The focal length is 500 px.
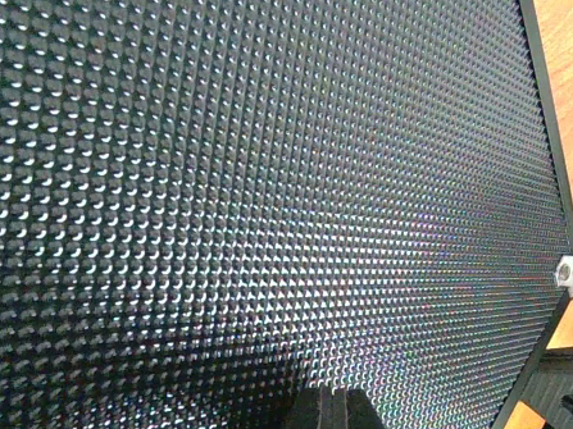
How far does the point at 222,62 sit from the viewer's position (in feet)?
0.278

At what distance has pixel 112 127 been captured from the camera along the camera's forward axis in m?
0.076

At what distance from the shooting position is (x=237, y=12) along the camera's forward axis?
0.280 ft

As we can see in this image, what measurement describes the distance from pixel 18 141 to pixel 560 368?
189mm

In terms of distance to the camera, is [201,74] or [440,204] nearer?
[201,74]

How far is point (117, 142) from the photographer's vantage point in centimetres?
7.6

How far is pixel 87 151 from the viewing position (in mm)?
74

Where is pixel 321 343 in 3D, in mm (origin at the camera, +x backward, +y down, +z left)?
(-103, 27, -7)

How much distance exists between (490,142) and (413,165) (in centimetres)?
3.2

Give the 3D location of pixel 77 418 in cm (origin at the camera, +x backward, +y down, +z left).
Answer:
(-7.7, 3.1, 3.2)

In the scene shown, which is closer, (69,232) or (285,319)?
(69,232)

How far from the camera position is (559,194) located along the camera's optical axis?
0.524ft

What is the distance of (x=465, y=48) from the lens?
12.3 cm

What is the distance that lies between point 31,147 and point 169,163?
0.063 ft

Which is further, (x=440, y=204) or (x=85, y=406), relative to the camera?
(x=440, y=204)

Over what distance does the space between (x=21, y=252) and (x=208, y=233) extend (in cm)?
2.8

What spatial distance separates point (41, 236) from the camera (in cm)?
7.2
